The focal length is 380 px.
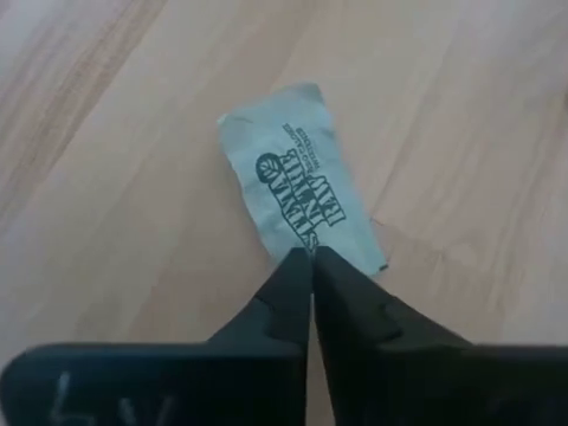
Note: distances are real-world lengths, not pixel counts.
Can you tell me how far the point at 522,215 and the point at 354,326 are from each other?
0.067 m

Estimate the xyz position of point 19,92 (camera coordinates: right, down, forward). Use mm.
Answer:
(-72, -33, 101)

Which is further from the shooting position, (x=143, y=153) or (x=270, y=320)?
(x=143, y=153)

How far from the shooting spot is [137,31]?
0.108 metres

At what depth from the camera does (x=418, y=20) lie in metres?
0.116

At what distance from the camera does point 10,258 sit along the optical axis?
0.094 metres

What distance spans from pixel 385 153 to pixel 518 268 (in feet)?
0.154

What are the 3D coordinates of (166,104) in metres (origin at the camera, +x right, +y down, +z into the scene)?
(-0.033, -0.030, 0.105)

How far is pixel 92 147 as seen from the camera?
0.332 ft

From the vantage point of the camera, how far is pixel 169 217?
0.329ft

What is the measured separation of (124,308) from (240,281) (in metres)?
0.030

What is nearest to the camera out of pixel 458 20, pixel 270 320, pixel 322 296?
pixel 270 320

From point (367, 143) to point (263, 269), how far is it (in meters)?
0.045

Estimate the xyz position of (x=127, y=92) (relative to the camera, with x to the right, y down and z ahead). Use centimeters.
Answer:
(-4.3, -3.3, 10.5)

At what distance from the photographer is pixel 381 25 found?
0.115 meters

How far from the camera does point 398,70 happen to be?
0.370 ft

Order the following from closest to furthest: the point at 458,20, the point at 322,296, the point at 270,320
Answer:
the point at 270,320 → the point at 322,296 → the point at 458,20

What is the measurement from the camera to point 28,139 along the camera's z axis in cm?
10.0

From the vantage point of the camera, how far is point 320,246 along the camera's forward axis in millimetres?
102

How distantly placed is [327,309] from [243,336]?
0.033 meters

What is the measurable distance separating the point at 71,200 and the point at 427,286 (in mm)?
96

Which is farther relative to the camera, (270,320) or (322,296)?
(322,296)
